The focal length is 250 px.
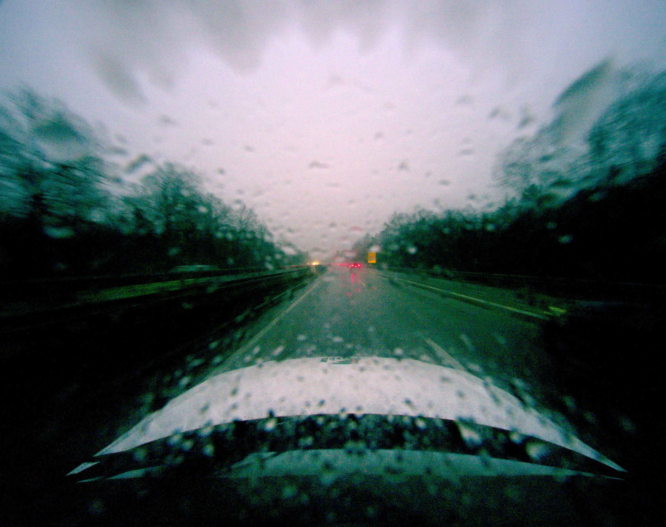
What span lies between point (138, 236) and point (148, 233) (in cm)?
142

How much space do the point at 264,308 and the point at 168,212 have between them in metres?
47.4

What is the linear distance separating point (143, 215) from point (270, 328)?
47769 millimetres

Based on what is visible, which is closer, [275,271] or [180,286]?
[180,286]

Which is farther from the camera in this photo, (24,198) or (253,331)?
(24,198)

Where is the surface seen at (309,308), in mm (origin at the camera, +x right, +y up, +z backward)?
(-968, -1571, -8604)

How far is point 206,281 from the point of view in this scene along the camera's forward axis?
7573 millimetres

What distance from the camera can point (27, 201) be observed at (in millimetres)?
27345

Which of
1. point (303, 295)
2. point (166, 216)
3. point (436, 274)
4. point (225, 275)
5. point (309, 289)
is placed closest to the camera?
point (225, 275)

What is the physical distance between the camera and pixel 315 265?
41.3m

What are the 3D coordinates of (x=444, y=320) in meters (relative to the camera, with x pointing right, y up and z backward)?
(2.78, -1.50, -6.48)

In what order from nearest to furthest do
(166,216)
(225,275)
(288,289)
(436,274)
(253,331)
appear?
(253,331) < (225,275) < (288,289) < (436,274) < (166,216)

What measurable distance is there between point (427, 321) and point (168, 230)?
5163cm

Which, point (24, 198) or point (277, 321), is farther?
point (24, 198)

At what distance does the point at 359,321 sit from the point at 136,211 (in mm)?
49158

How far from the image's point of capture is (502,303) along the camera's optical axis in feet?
28.4

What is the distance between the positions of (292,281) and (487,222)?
2338cm

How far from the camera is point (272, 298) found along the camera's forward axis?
409 inches

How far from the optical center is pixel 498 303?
29.2 feet

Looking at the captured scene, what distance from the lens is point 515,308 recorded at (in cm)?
797

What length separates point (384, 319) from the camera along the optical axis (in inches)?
258

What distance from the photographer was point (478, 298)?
1010cm

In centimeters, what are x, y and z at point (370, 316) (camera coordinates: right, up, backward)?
(93, -152, -702)
